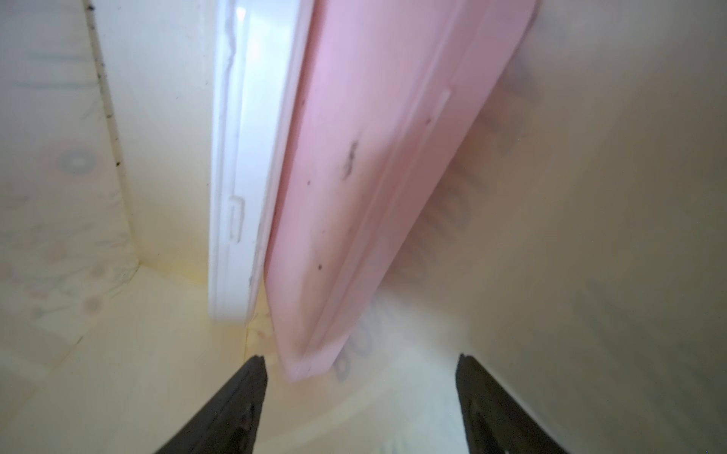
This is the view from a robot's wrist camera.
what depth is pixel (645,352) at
0.082 m

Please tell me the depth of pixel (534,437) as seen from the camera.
0.060 m

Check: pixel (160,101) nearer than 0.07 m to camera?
nope

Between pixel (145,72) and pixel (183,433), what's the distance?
0.176 m

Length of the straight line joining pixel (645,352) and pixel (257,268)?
0.168 m

